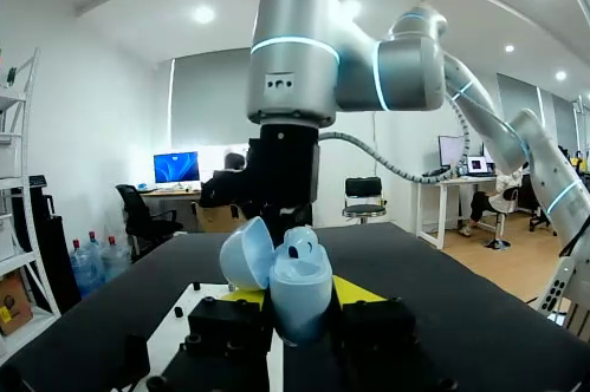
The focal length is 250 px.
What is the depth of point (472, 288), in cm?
29.3
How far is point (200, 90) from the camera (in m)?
2.73
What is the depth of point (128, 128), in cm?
230.4
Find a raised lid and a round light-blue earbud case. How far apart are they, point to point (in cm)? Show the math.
Raised lid: pixel (247, 254), depth ≈ 10.9 cm
Round light-blue earbud case: pixel (296, 271), depth ≈ 10.6 cm
Offset across the image ≈ 2.3 cm
Depth offset = 10.9 - 10.6 = 0.3 cm
Straight-line distance = √(offset across the image² + depth offset²) = √(2.3² + 0.3²) = 2.3 cm
